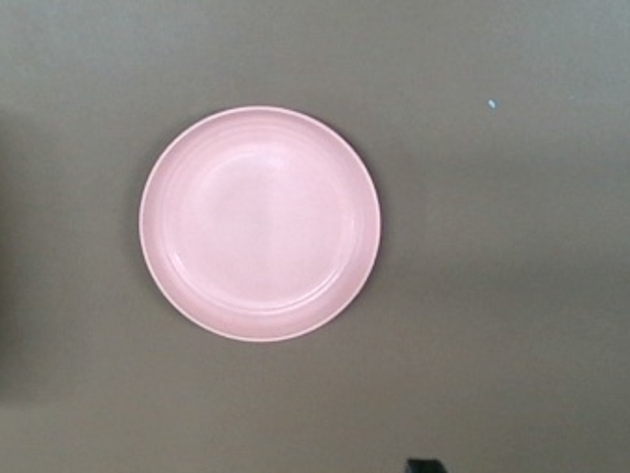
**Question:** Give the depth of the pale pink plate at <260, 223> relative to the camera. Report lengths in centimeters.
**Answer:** 61.0 cm, roughly.

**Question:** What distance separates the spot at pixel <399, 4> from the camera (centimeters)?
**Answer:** About 57.9 cm from the camera.

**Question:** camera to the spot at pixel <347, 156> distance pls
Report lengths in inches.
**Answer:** Estimated at 23.4 in.

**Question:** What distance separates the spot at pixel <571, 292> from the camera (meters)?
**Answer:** Somewhere near 0.642 m.

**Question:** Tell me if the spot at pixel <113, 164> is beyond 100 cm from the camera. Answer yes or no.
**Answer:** No.

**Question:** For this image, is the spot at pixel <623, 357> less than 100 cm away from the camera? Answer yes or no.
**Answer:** Yes.

